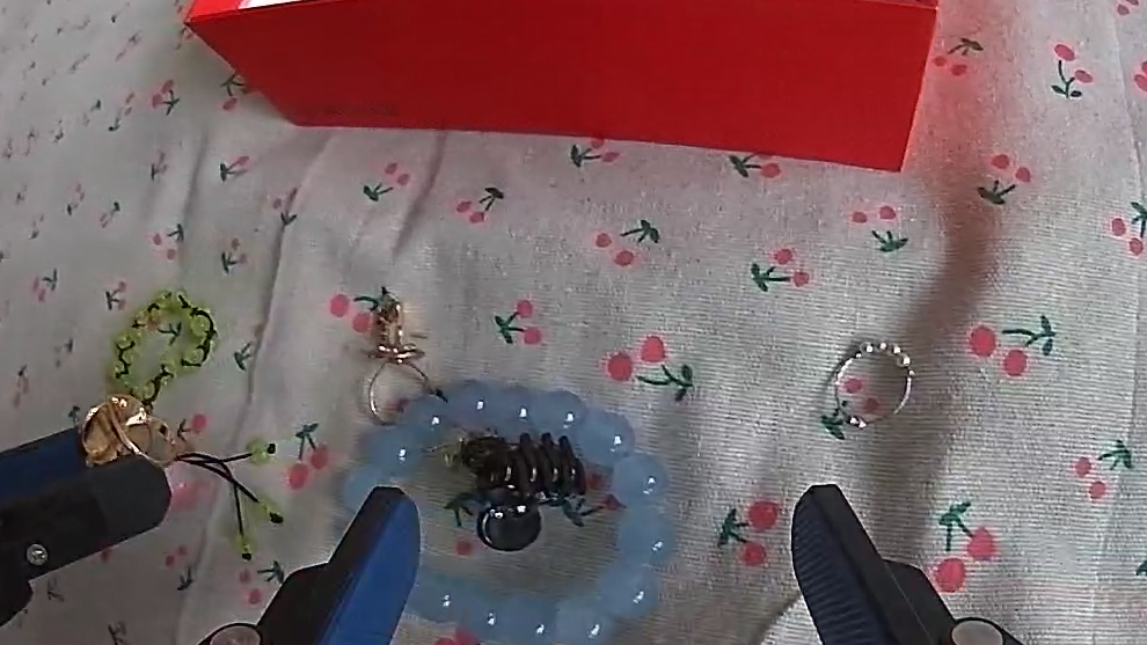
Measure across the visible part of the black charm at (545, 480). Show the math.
Actual size: about 2.3 cm
Edges: (482, 497), (585, 471)
Apparent size = sqrt((585 - 482)^2 + (497 - 471)^2) = 106 px
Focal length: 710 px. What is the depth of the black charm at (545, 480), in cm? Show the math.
Depth = focal length * actual size / apparent size = 710 * 2.3 / 106 = 15.4 cm
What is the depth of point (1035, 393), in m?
0.125
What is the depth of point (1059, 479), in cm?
11.9
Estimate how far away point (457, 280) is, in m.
0.170
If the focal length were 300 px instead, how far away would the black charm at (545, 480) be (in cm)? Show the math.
Depth = focal length * actual size / apparent size = 300 * 2.3 / 106 = 6.5 cm
